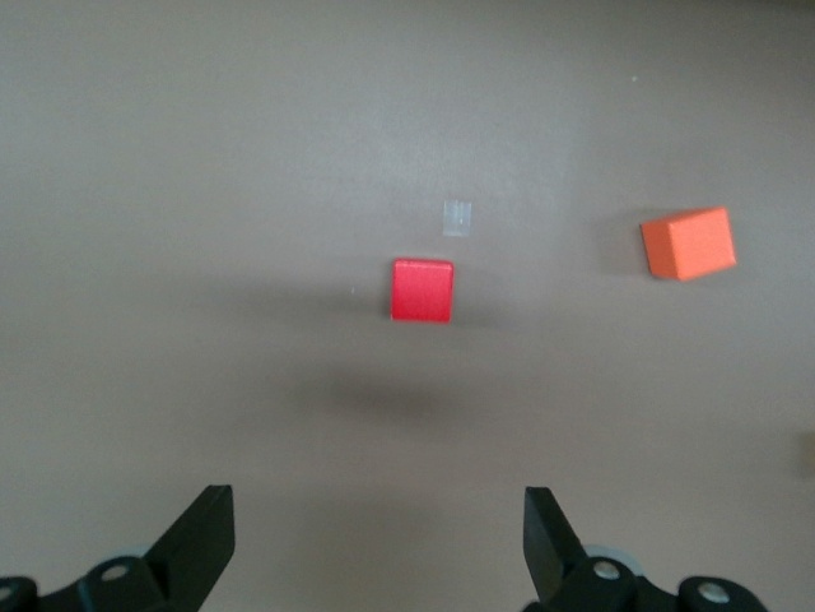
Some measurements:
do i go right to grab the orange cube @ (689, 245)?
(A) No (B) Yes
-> B
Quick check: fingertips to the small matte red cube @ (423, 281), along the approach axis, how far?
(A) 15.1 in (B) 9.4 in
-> B
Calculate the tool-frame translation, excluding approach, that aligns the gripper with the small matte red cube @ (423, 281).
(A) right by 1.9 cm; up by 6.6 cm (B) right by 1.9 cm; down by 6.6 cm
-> A
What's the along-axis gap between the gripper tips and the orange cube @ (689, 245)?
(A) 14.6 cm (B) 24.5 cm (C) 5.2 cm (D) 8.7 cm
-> B
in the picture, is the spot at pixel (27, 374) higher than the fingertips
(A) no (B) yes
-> B
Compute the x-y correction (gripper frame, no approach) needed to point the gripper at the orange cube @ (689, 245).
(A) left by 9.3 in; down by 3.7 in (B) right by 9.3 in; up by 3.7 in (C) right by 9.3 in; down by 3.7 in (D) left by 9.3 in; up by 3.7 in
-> B
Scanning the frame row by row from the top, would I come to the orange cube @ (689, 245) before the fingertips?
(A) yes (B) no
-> A
